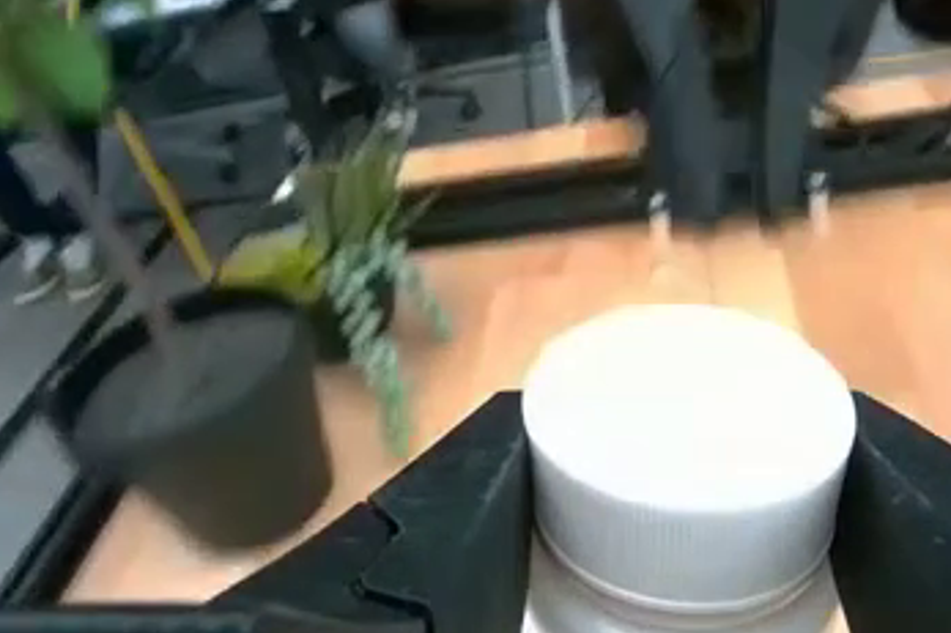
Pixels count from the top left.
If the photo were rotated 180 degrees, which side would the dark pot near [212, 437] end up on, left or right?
Right

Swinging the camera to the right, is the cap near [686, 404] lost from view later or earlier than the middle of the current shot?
Later

